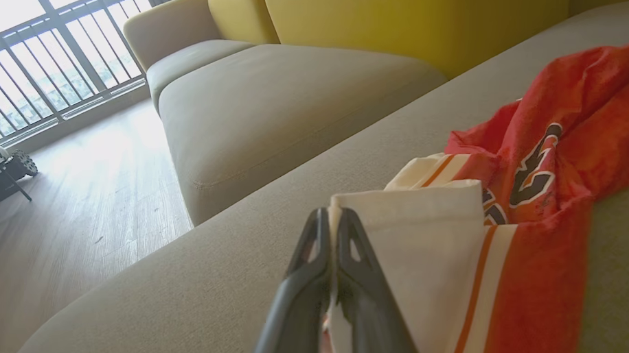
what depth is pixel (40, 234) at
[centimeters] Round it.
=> 149 centimeters.
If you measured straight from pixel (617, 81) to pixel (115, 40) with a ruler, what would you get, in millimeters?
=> 3828 millimeters.
